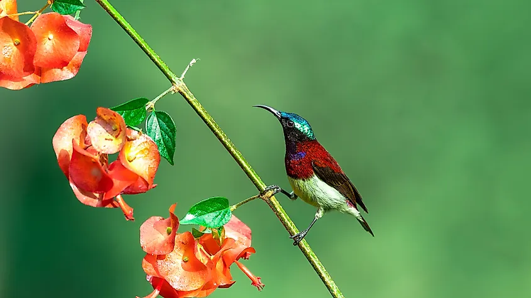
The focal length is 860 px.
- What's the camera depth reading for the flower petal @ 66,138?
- About 16.1 in
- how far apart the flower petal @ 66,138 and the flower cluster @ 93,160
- About 0.8 in
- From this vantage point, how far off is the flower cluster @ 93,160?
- About 15.8 in
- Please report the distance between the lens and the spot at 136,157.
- About 16.1 in
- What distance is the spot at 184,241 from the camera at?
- About 17.7 in
